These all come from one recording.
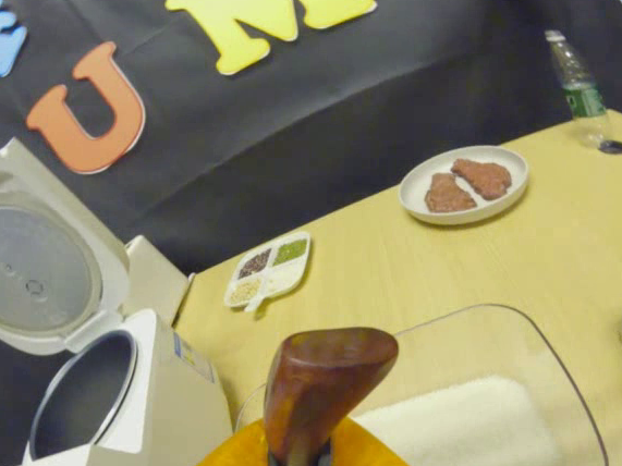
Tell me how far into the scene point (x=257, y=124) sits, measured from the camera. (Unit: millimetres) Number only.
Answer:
661
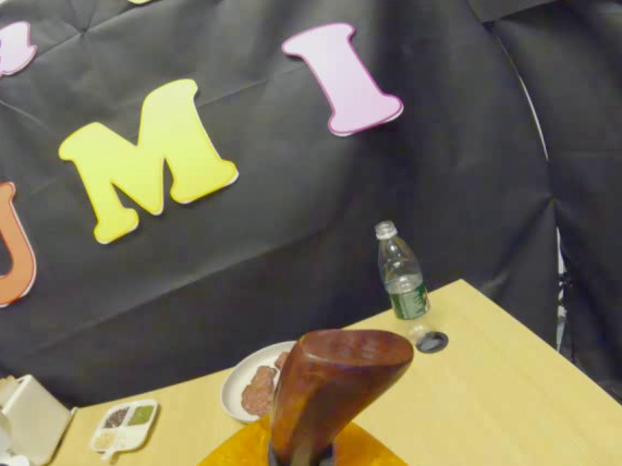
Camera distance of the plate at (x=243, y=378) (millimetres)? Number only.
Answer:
563
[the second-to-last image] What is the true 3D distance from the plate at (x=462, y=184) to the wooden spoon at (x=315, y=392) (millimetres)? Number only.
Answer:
505
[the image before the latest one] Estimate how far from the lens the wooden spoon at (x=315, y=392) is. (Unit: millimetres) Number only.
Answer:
76
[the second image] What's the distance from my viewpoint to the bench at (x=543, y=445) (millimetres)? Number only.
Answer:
241
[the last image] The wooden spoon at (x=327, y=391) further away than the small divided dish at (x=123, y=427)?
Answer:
No
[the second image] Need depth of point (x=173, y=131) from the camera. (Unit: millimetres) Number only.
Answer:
679
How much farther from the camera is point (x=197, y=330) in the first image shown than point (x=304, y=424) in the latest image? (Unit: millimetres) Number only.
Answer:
446
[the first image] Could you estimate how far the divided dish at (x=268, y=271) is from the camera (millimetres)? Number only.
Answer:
555
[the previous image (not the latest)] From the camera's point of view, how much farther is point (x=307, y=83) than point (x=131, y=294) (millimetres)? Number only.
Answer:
106
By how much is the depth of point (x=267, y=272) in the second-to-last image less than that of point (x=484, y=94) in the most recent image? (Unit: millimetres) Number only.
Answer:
155
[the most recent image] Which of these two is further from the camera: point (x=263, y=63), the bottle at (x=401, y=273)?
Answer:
point (x=263, y=63)
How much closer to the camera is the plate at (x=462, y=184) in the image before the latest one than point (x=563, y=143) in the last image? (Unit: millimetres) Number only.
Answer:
148
